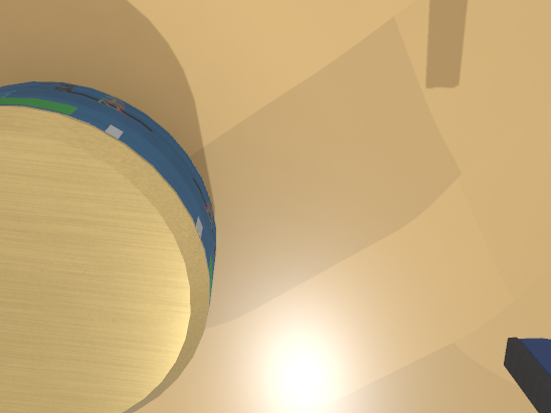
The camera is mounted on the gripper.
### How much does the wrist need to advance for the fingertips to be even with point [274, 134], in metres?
0.05

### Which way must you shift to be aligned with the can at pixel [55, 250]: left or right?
left

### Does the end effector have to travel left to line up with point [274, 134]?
nope

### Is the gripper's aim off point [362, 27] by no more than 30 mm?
nope

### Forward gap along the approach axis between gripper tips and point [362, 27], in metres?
0.05

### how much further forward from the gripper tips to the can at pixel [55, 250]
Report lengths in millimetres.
19

